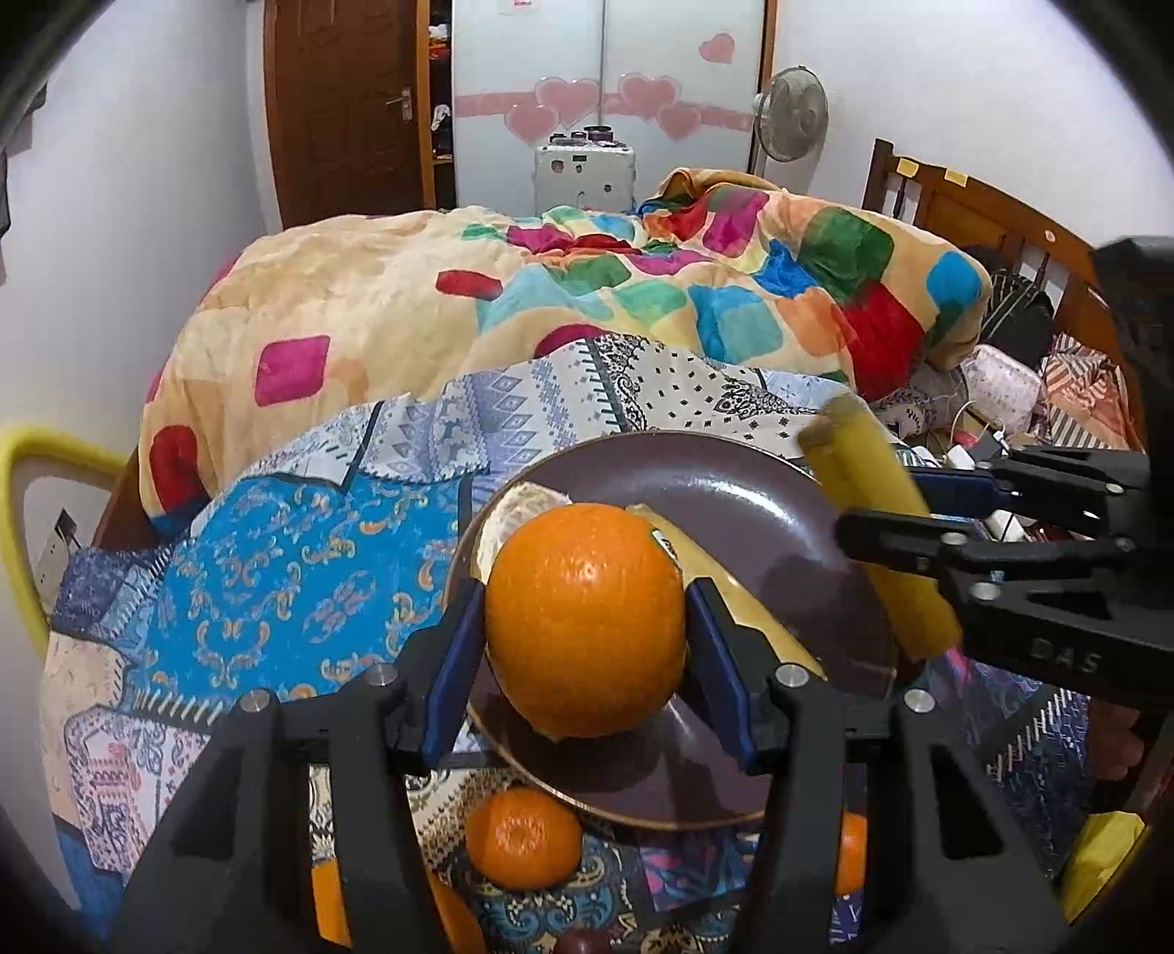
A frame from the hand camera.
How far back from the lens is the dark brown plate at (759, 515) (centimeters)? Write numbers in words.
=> twenty-two centimetres
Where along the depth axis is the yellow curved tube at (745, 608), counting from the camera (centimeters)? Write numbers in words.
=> fifteen centimetres
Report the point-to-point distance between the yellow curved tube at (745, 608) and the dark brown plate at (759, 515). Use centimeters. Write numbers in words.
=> eight centimetres
